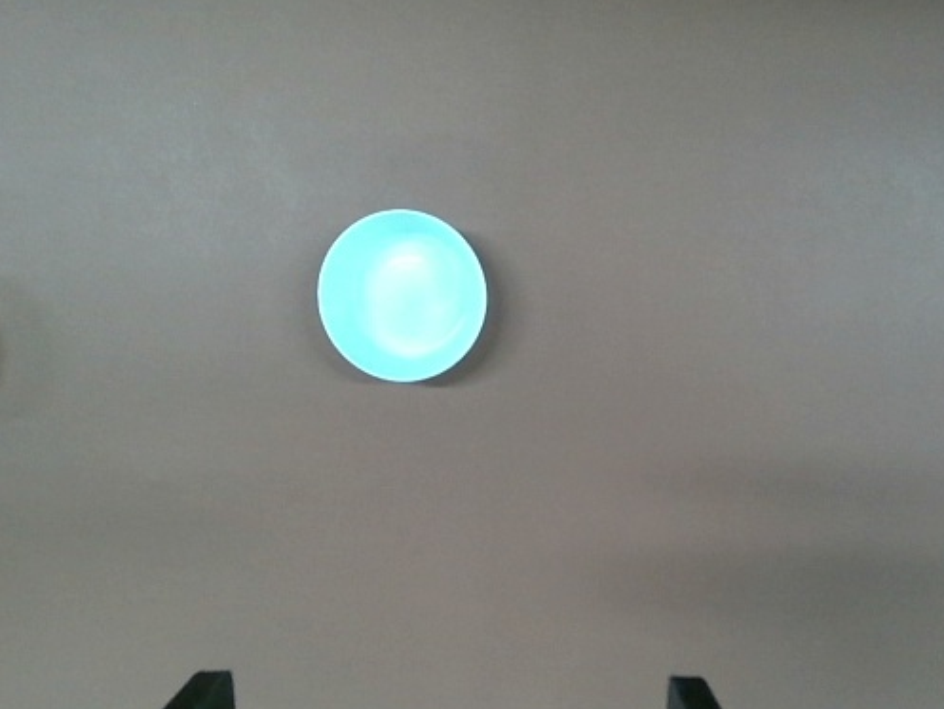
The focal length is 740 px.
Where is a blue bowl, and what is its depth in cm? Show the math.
Position in the image: (401, 297)
Edge pixels: (401, 210), (401, 381)
Span in pixels = 381 - 210 = 171 px
Actual span ~ 12.2 cm
Distance = focal length * actual span / span in pixels = 740 * 12.2 / 171 = 52.8 cm
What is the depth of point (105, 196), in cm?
55.6
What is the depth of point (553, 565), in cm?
59.4
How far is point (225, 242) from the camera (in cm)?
55.9
